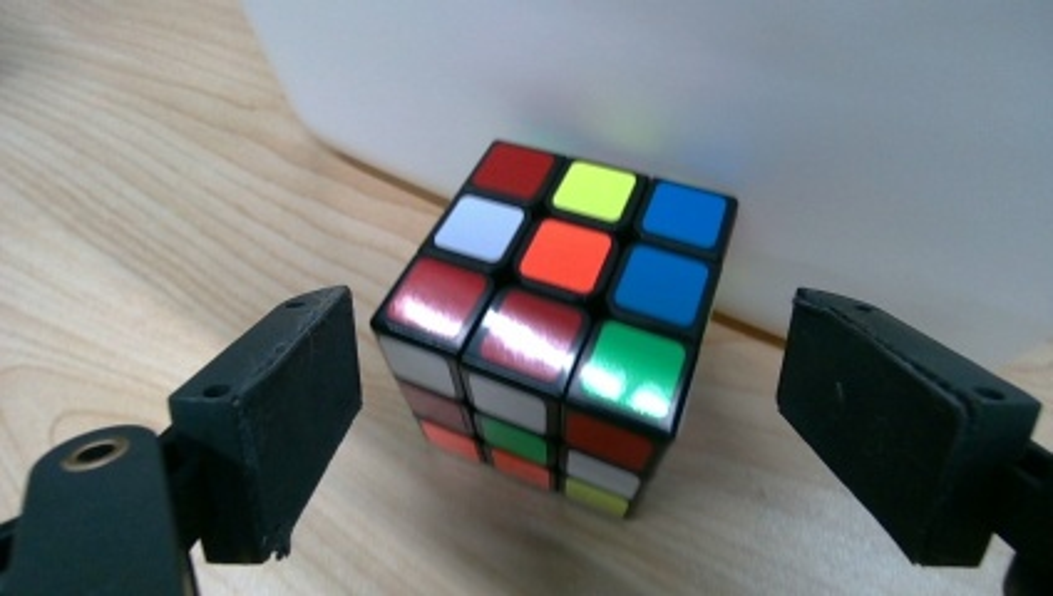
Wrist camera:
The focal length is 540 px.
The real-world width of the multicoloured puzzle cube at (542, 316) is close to 0.056 meters.
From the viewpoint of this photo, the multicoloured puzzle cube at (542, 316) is 0.097 meters away.
